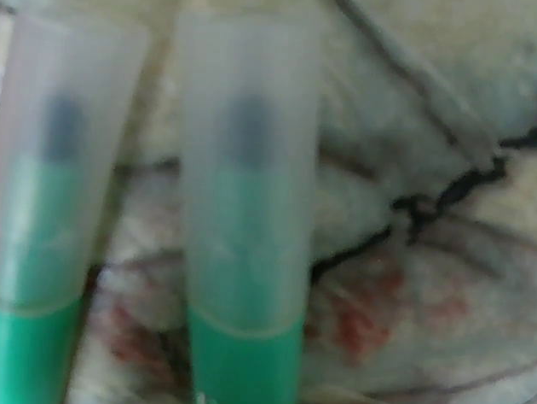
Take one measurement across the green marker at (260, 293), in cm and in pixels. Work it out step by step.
Physical size: about 1.5 cm
Edge pixels: (188, 294), (307, 293)
Apparent size = sqrt((307 - 188)^2 + (294 - 293)^2) = 119 px
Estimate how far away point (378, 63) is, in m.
0.067
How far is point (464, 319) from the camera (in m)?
0.081
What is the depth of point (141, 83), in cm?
6.8
